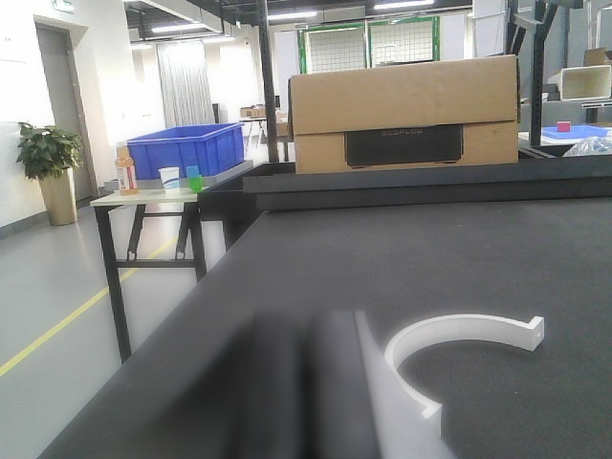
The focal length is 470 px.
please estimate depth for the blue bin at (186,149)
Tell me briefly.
Depth: 163 centimeters.
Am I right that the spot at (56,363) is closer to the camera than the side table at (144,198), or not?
Nope
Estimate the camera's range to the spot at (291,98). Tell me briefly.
Maybe 103 centimeters.
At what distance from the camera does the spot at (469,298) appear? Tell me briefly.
Roughly 56 centimeters from the viewpoint.
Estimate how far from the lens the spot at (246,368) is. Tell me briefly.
Somewhere near 9 centimeters.
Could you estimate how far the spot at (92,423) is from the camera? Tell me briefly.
About 40 centimeters.
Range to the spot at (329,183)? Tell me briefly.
About 101 centimeters from the camera.
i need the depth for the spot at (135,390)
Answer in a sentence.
The depth is 44 centimeters.
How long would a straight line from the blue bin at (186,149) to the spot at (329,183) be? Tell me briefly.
Somewhere around 78 centimeters.
